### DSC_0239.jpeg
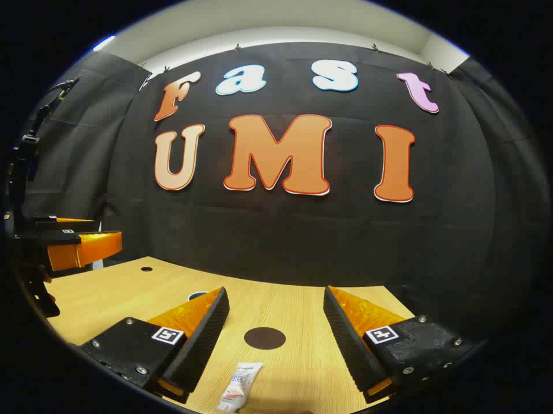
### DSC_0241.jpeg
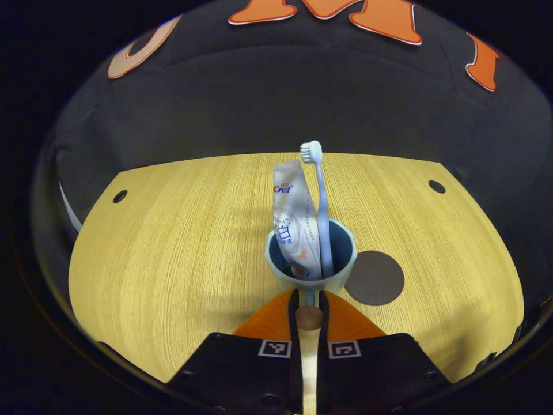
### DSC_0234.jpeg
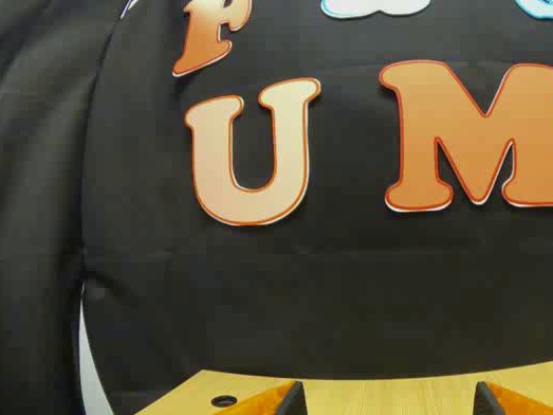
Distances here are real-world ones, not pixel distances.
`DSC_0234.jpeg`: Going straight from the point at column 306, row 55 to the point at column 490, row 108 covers 0.412 m.
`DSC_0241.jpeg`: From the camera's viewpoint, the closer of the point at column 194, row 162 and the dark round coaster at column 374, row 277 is the dark round coaster at column 374, row 277.
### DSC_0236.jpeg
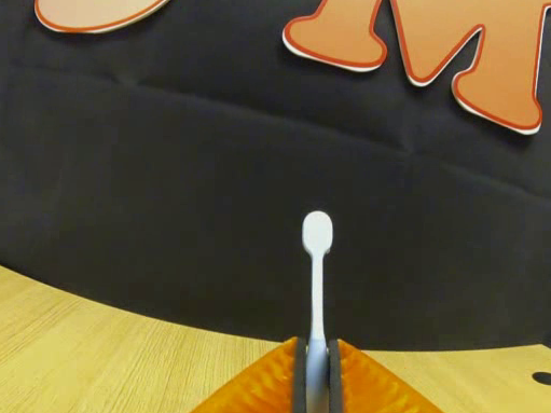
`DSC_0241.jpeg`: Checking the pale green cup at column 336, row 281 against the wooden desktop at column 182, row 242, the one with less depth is the pale green cup.
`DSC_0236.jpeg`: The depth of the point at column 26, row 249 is 0.399 m.
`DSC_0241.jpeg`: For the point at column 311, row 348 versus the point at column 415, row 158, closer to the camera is the point at column 311, row 348.
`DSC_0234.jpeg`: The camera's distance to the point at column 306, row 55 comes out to 0.686 m.
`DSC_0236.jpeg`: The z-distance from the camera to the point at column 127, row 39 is 0.357 m.
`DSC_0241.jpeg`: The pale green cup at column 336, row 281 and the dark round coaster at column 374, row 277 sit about 0.121 m from each other.
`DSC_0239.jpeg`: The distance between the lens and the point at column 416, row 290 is 0.569 m.
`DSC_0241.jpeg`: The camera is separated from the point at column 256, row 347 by 0.062 m.
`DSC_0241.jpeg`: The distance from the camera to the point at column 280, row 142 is 0.405 m.
